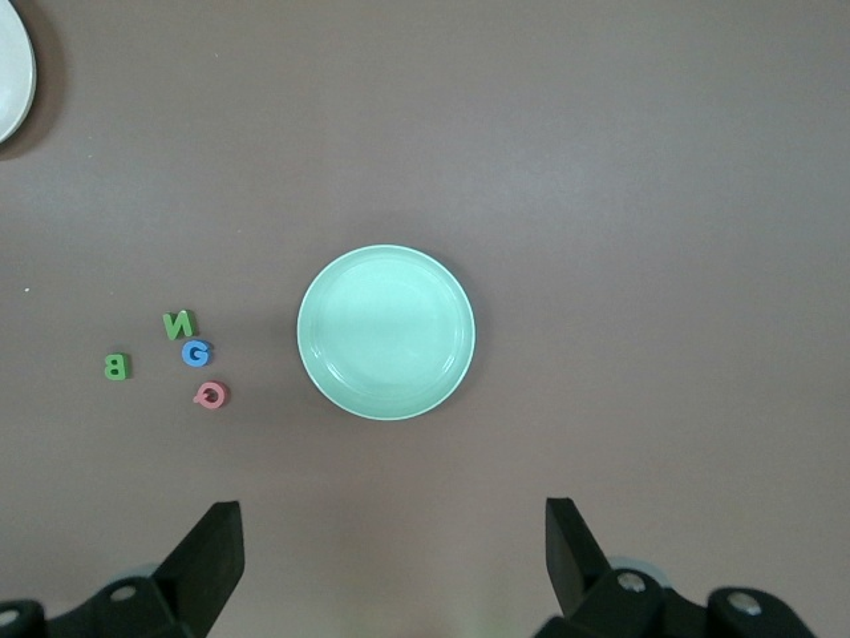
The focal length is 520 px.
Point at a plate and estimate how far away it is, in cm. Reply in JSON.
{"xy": [385, 318], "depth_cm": 59.1}
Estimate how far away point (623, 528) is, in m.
0.62
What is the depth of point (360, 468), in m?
0.62
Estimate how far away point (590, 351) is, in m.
0.59
